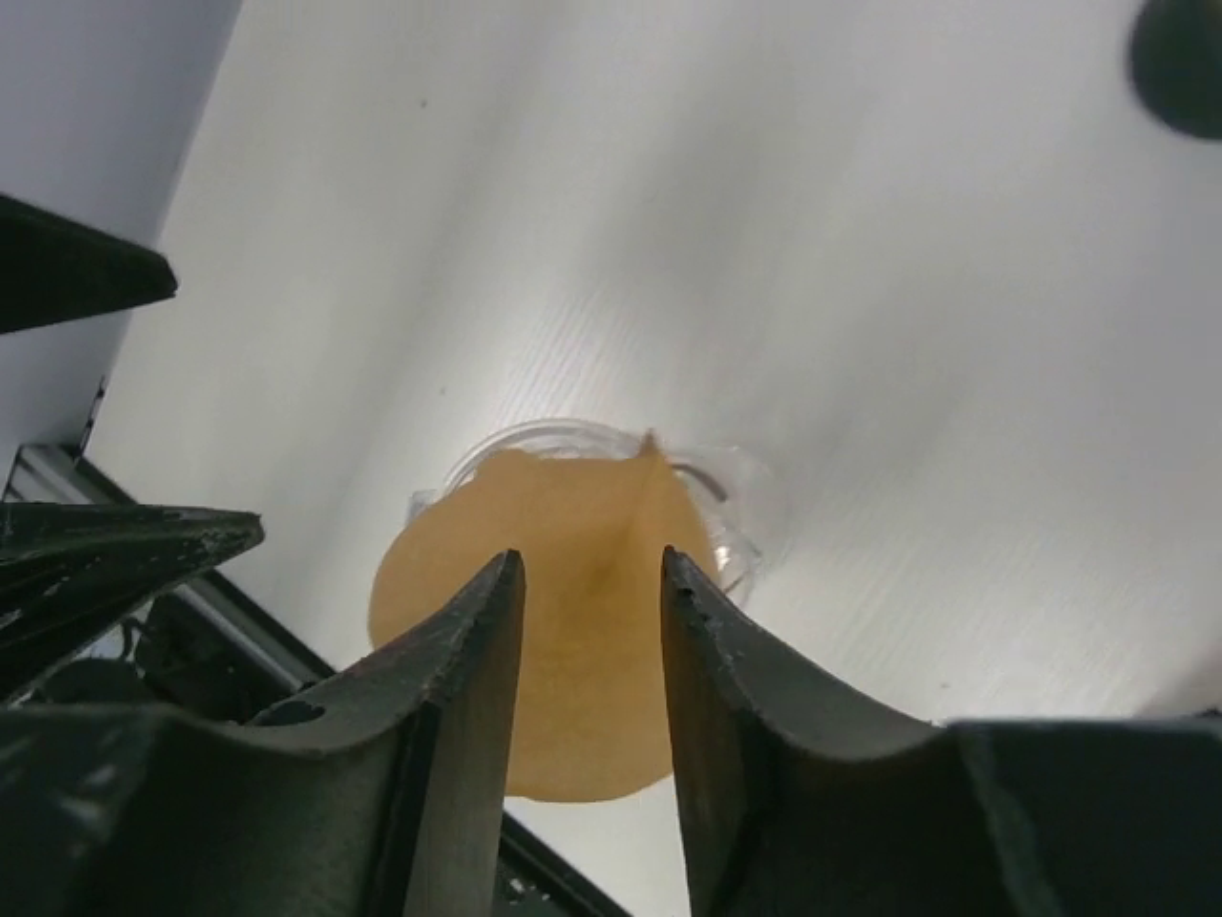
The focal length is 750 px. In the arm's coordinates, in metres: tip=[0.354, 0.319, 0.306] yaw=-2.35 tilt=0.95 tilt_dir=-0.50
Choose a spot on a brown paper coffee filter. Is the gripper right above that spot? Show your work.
Brown paper coffee filter: at (592, 524)
Spot straight below the gripper: (654, 549)
Error right in the image ≈ -0.016 m
Error up in the image ≈ 0.006 m
Image right, in the arm's axes = (cos(yaw), sin(yaw)) = (cos(-2.35), sin(-2.35)) = (-0.703, -0.711)
Image up, in the arm's axes = (-sin(yaw), cos(yaw)) = (0.711, -0.703)
Move = error right · image right + error up · image up = -0.016 · (-0.703, -0.711) + 0.006 · (0.711, -0.703) = (0.016, 0.007) m
New position = tip + move = (0.354, 0.319) + (0.016, 0.007) = (0.370, 0.326) m
Distance to move = √(0.016² + 0.007²) = 0.017 m
Lined up (within 0.02 m)? 0.017 < 0.02, so yes
